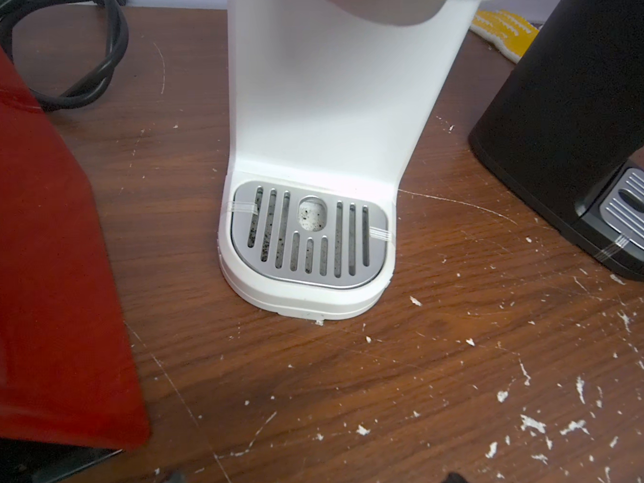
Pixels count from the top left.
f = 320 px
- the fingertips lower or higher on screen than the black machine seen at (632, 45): Lower.
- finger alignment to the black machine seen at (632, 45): 211 mm right and 124 mm up.
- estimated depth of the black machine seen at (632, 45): 211 mm.
